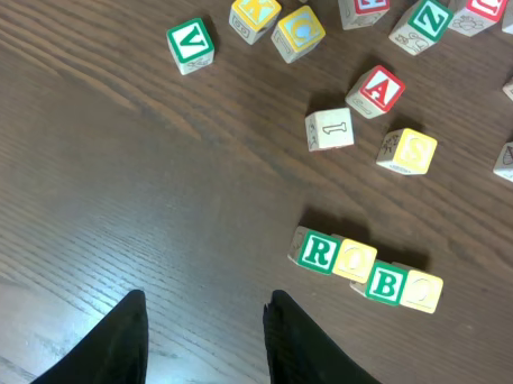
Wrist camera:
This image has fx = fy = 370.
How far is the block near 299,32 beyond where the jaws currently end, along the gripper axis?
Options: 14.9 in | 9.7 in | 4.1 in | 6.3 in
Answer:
9.7 in
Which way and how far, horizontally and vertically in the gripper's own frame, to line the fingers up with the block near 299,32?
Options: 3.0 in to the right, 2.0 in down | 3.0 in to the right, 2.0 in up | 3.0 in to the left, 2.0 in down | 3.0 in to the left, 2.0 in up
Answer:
3.0 in to the right, 2.0 in up
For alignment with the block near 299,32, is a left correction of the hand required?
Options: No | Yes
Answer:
No
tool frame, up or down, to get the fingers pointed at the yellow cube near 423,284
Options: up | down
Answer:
down
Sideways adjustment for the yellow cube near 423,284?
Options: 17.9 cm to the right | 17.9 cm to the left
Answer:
17.9 cm to the right
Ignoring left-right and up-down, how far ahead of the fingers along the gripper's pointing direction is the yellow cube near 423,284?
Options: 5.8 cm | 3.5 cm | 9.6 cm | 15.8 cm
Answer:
15.8 cm
